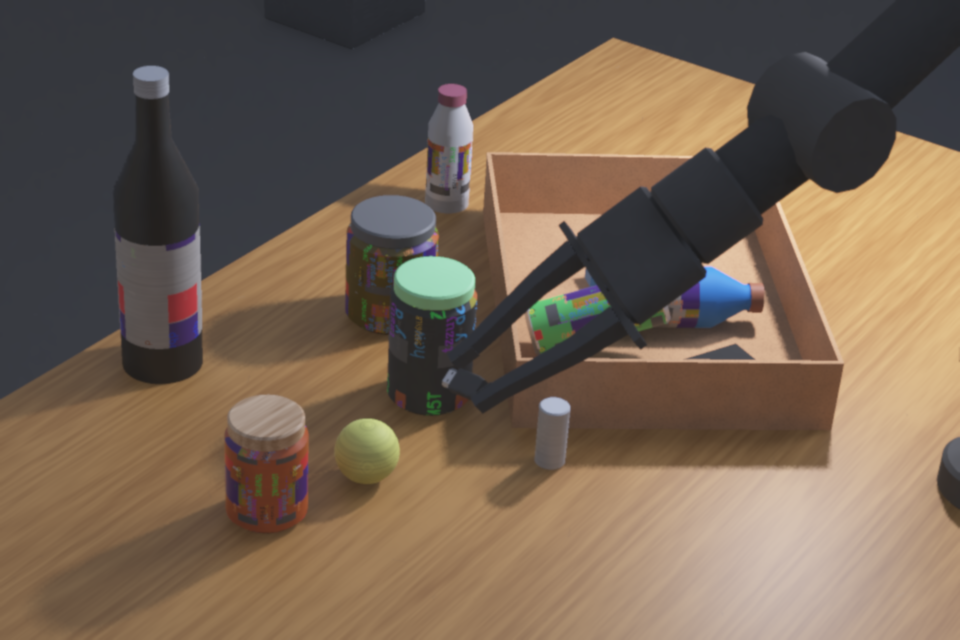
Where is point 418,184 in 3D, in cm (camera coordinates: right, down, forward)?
(-6.9, -15.2, 213.4)

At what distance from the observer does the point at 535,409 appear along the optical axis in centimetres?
174.2

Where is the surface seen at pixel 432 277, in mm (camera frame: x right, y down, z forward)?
(-43, -38, 1717)

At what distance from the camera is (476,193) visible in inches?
83.61

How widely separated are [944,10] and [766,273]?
2.388 ft

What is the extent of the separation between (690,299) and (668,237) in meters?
0.577

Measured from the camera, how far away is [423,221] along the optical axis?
6.023 feet

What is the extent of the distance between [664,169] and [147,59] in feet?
6.823

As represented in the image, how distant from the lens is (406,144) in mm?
3660

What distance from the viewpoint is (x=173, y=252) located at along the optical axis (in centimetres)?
170.8

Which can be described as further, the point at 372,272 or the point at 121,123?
the point at 121,123

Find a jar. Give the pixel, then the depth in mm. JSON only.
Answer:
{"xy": [266, 464], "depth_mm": 1558}

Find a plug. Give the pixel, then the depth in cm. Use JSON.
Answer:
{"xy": [463, 382], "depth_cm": 133.5}

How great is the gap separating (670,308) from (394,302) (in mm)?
306

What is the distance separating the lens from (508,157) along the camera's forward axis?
204.7cm

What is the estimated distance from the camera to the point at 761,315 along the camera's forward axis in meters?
1.935

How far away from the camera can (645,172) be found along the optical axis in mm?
2068

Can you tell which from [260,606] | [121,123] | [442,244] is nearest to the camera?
[260,606]

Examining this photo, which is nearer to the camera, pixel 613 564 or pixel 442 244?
pixel 613 564
